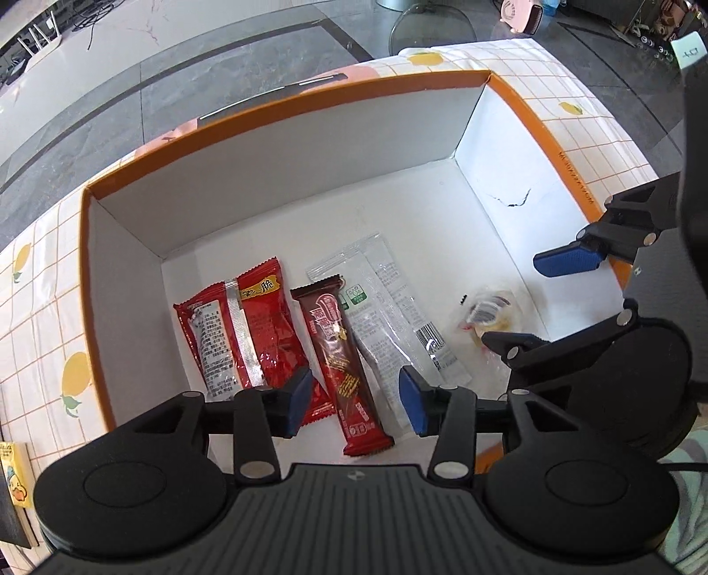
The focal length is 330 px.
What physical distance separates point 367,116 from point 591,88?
1.631 meters

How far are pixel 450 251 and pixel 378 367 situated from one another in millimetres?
112

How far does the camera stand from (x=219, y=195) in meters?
0.213

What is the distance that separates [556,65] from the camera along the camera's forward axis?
15.15 inches

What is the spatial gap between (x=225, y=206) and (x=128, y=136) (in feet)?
3.047

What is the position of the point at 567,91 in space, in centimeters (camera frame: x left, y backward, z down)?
(-32.9, -36.3, -31.7)

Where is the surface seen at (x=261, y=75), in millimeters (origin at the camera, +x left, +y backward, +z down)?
(303, -853, -701)

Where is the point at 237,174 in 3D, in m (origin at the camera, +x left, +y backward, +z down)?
(0.080, -0.202, -0.081)

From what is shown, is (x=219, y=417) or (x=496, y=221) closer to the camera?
(x=219, y=417)

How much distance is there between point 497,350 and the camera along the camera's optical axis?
0.535 feet

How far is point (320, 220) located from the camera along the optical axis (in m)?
0.264

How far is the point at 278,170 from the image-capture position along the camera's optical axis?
0.218 meters

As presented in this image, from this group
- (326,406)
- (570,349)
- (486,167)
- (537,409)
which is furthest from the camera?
(486,167)

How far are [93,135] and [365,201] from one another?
1149mm

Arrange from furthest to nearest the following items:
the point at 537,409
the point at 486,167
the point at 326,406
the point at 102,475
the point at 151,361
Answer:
the point at 486,167
the point at 326,406
the point at 151,361
the point at 537,409
the point at 102,475

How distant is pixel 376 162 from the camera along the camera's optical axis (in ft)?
0.844

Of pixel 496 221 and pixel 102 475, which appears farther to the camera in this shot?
pixel 496 221

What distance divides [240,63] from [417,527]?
1.236 meters

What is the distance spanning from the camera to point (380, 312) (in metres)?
0.237

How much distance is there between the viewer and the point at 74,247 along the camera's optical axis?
0.247 meters

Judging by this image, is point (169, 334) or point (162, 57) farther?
point (162, 57)

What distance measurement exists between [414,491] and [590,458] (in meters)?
0.042

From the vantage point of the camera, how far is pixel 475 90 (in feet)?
0.666
